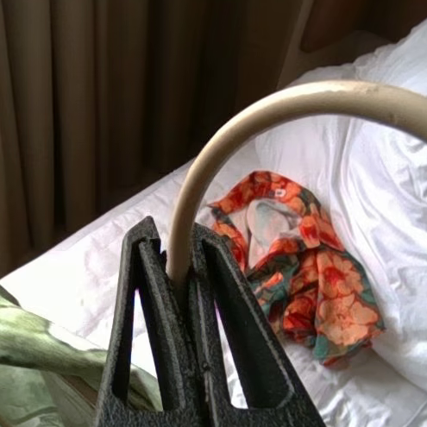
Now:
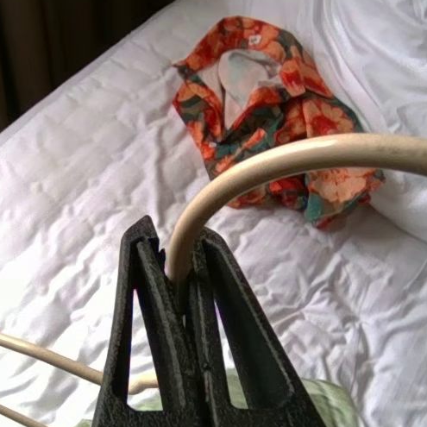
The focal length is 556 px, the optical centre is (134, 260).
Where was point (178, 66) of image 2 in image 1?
[212, 207]
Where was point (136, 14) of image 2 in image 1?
[179, 145]
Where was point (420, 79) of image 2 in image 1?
[418, 247]
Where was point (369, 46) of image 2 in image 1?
[377, 212]
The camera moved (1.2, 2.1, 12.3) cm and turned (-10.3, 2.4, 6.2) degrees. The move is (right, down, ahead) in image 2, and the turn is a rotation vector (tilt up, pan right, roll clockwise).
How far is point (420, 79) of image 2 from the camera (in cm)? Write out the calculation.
Match in image 1: (418, 247)
Lens distortion: small
Corrected for the turn = (418, 247) rotated by (10.3, -2.4, -6.2) degrees = (387, 117)
Shift in y = 117 − 79 = 38 px
Pixels from centre = 117 − 260 = -143 px
Depth = (focal length × move down − pixels from centre × move ahead) ÷ shift = (556 × 2.1 − (-143) × 12.3) ÷ 38 = (1167.6 − (-1758.9)) ÷ 38 = 2926.5 ÷ 38 = 77.0 cm
